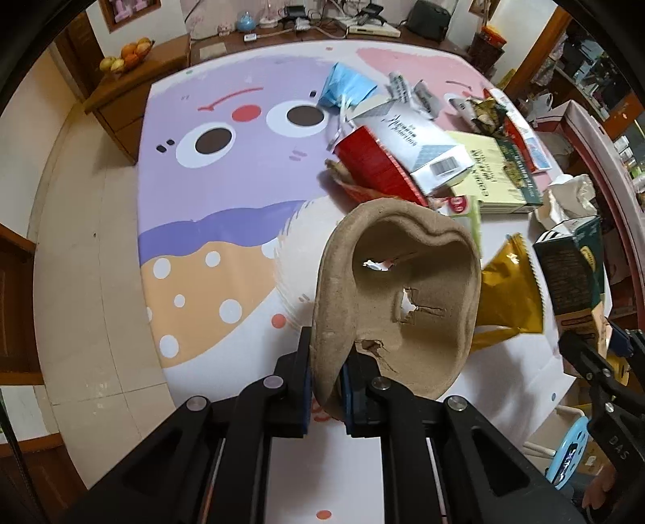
### what is distance of the surface at (387, 69) to the camera
280 mm

### Checking: how far is the brown paper-pulp cup holder near (403, 298) from my camera right now?
151 mm

### Is it the case that the gold wrapper near (508, 298) lies farther from the camera than the cartoon tablecloth near (226, 181)?
No

### Which is nearer to the camera, would you say: the surface at (276, 297) or the surface at (414, 360)?
The surface at (414, 360)

### Which is the more distant of the surface at (519, 302) and the surface at (488, 254)?
The surface at (488, 254)

### The surface at (431, 406) vs the surface at (202, 371): is the first one nearer the camera?
Yes

### Let me check the distance from the surface at (414, 360) to the gold wrapper near (508, 298).
79 mm

